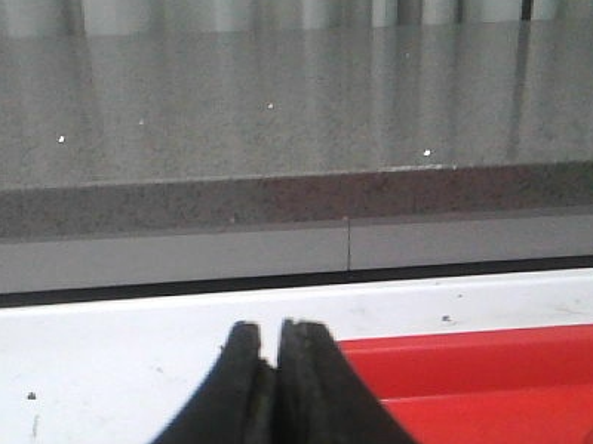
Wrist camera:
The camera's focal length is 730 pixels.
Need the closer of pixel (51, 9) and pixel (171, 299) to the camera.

Pixel (171, 299).

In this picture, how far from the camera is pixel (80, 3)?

99.7 centimeters.

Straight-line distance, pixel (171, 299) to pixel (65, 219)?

9.8 centimeters.

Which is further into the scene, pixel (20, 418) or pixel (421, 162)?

Pixel (421, 162).

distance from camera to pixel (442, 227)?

56.7 centimeters.

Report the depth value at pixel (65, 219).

52.2 centimeters.

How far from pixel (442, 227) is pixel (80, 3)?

66.9 centimeters.

